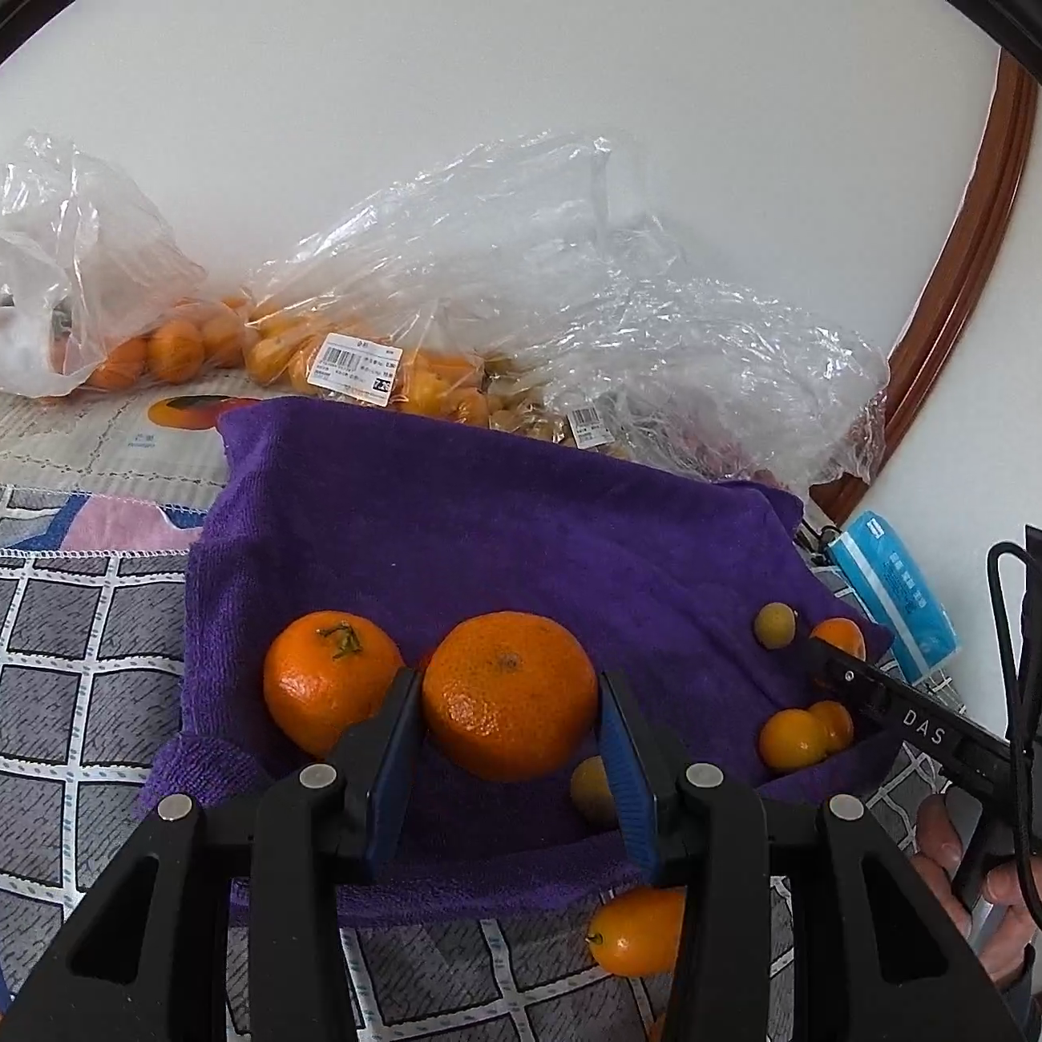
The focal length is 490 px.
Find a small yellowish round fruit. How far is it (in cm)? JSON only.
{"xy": [773, 623], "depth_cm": 25.5}
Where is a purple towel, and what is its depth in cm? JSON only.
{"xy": [418, 526], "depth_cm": 22.5}
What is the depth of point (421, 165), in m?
0.270
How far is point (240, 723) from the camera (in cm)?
10.3
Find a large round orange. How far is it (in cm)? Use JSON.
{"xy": [510, 685], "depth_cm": 10.3}
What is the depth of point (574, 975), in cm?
11.0
